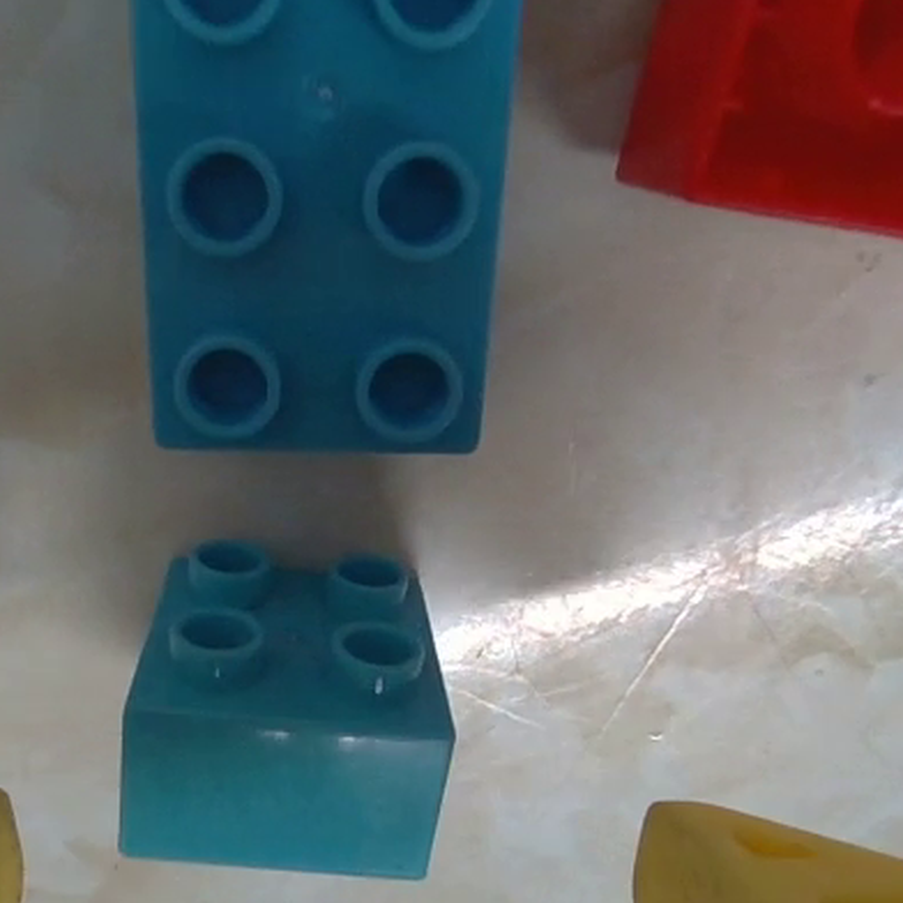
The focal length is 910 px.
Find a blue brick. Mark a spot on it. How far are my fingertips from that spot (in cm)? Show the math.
Where the fingertips would meet: at (331, 840), depth ≈ 9.4 cm
Blue brick: at (325, 88), depth ≈ 7.4 cm
Forward = object depth − fingertip depth = 7.4 − 9.4 = -2.0 cm
Right of the fingertips ≈ -0.1 cm
Down from the fingertips ≈ -6.9 cm
Straight-line distance = √(forward² + right² + down²) = √((-2.0)² + (-0.1)² + (-6.9)²) = 7.2 cm
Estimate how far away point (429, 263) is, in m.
0.079
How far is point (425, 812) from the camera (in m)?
0.090
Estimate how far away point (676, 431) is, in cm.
10.7
